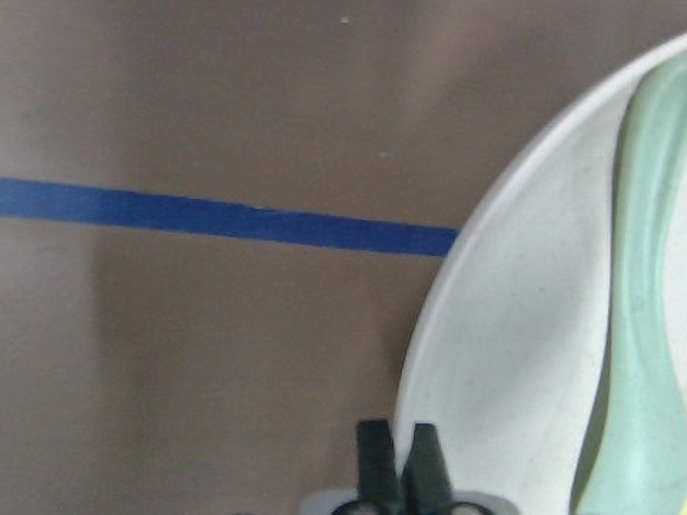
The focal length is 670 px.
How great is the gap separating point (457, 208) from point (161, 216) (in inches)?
3.78

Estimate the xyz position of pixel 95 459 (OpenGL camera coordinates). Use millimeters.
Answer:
(-73, -60, -198)

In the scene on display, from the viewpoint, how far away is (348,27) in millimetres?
194

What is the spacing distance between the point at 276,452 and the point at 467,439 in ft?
0.229

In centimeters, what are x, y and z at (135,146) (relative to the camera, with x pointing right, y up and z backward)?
(-5.6, 3.0, -18.0)

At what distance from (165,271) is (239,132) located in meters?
0.045

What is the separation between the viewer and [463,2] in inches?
8.07

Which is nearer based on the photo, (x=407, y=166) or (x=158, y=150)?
(x=158, y=150)

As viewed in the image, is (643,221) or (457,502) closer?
(457,502)

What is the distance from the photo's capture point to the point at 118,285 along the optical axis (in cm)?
18.8

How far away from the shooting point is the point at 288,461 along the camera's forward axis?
222mm

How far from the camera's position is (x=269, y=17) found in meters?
0.185

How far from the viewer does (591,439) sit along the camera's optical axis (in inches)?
7.67

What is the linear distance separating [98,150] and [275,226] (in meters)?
0.054

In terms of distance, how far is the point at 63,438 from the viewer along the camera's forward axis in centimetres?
19.3

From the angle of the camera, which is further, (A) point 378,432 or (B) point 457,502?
(A) point 378,432

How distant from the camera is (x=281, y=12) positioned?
0.609 feet

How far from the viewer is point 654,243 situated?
18.2 centimetres

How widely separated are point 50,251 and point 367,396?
11.1cm

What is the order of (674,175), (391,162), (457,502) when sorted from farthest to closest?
(391,162), (674,175), (457,502)

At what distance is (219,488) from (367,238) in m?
0.093

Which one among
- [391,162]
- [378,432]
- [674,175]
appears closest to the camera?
[378,432]

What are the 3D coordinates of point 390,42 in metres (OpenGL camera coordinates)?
(0.014, 0.064, -0.200)
